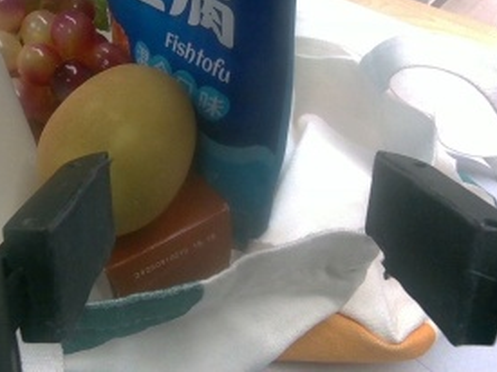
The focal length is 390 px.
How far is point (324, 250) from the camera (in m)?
0.15
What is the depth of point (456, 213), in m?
0.07
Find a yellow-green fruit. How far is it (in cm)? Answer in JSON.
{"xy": [125, 116], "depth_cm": 12.1}
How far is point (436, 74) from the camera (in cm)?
33.9
